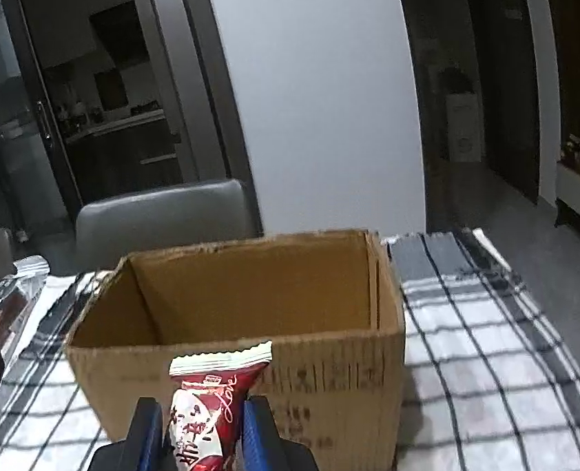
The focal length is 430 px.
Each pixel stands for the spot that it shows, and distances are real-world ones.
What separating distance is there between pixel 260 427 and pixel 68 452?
367 mm

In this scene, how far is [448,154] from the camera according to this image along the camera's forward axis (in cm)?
339.6

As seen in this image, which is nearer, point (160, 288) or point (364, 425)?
point (364, 425)

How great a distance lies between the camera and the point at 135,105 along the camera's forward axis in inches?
141.11

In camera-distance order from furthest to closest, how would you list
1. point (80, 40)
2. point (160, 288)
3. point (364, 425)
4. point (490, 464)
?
point (80, 40) > point (160, 288) > point (490, 464) > point (364, 425)

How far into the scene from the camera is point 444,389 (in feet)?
1.24

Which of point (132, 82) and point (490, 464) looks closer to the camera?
point (490, 464)

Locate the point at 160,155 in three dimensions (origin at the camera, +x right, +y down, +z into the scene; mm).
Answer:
(-1044, -682, 3358)

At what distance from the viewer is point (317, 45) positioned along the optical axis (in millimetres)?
1265

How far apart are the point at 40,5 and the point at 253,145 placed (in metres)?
3.10

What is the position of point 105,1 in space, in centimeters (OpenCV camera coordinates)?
(-142.5, -206.5, 299.0)

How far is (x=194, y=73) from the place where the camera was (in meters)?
1.42

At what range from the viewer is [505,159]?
9.647 feet

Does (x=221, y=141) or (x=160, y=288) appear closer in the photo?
(x=160, y=288)

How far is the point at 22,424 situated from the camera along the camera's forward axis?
1.251 feet

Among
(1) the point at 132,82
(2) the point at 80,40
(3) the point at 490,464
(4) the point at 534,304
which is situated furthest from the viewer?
(1) the point at 132,82

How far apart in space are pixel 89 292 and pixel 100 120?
135.05 inches

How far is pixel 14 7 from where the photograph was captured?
124.0cm

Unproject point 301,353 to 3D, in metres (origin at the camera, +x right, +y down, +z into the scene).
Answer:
(0.008, 0.069, 0.246)

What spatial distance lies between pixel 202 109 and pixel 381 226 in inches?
30.12

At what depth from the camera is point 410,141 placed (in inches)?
54.66

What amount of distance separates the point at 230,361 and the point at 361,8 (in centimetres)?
135.2

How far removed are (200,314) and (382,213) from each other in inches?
46.38
